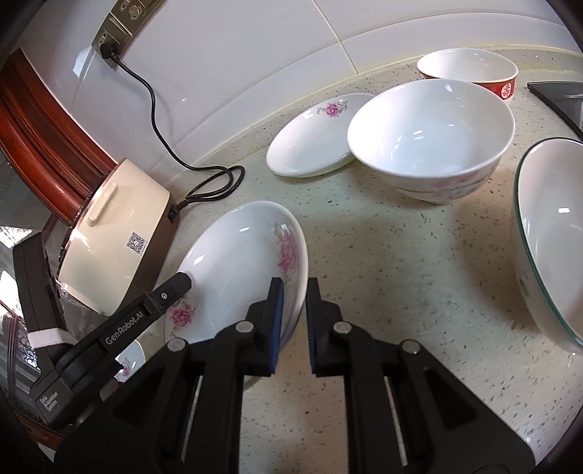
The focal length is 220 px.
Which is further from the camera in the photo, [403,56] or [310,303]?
[403,56]

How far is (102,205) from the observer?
0.222 meters

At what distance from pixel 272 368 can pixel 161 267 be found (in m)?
0.322

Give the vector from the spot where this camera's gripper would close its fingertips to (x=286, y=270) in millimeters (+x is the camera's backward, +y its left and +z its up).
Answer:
(-11, 5, 11)

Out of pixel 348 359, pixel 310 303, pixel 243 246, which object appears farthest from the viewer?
pixel 243 246

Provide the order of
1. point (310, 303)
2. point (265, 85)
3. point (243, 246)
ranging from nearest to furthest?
point (310, 303) < point (243, 246) < point (265, 85)

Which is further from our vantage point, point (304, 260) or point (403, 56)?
point (403, 56)

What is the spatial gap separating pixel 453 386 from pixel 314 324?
5.7 centimetres

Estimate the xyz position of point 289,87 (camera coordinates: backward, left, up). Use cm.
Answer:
(-25.5, 0.6, 18.9)

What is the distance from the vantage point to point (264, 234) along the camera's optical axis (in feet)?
0.547

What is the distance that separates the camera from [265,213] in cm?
16.7

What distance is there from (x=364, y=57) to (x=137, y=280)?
1.412 feet

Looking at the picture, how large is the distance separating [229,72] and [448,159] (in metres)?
0.283

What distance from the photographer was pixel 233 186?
0.303 meters

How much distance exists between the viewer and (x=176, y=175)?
41.1 cm

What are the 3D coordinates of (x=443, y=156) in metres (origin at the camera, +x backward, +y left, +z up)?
(-0.137, -0.115, 0.056)

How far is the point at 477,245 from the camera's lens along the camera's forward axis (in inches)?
3.89

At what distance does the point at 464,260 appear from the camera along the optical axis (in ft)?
0.328

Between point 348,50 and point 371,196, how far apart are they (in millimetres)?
195

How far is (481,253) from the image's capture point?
0.095 meters

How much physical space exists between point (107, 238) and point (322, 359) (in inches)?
12.50

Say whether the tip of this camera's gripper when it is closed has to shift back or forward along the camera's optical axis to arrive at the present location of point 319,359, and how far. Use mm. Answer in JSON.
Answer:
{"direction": "back", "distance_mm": 64}

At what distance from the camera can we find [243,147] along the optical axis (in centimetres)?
33.2

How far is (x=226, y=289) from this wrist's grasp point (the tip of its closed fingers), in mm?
63

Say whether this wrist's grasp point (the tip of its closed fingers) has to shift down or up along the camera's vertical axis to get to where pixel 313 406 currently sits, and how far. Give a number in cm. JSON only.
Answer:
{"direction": "down", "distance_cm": 6.5}

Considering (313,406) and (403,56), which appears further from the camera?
(403,56)

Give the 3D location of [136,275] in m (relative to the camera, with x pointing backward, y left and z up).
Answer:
(-0.262, 0.229, -0.066)
